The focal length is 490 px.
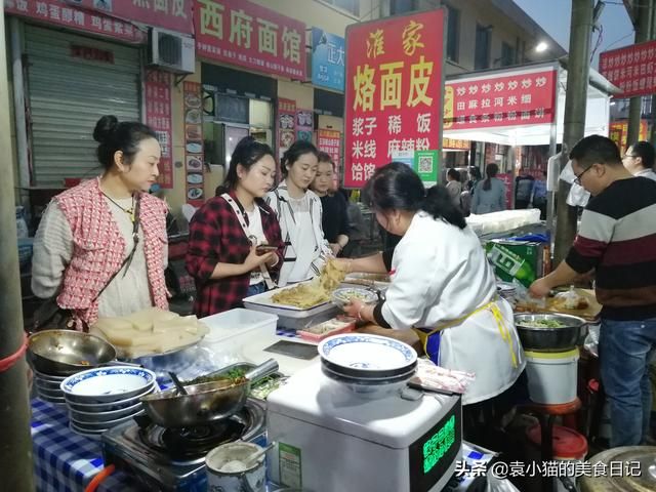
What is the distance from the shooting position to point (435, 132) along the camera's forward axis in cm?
384

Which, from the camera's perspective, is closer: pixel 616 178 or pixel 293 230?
pixel 616 178

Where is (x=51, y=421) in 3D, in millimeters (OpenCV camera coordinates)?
(-986, 627, 1765)

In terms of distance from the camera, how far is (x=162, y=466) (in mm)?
1271

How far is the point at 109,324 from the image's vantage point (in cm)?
216

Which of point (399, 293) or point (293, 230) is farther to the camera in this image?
point (293, 230)

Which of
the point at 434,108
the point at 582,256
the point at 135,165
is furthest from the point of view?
the point at 434,108

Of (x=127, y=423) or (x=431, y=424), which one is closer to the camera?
(x=431, y=424)

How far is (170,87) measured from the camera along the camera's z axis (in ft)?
26.9

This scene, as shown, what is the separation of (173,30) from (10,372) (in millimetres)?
7868

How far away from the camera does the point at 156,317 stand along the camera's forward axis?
7.37 feet

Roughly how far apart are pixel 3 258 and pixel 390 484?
98 centimetres

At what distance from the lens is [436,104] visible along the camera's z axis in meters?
3.77

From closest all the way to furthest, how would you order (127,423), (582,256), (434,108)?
(127,423), (582,256), (434,108)

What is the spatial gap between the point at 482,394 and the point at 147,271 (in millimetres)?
1857

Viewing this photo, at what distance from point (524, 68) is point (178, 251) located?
17.2ft

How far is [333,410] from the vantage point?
1.28 meters

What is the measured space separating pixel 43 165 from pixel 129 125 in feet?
16.1

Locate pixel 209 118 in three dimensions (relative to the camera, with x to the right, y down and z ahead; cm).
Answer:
(-219, -236, 914)

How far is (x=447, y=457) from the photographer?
53.9 inches

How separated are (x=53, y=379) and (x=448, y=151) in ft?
54.9

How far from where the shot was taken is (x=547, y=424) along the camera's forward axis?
9.00 ft

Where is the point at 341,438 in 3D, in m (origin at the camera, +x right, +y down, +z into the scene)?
(0.03, 0.48, 1.24)
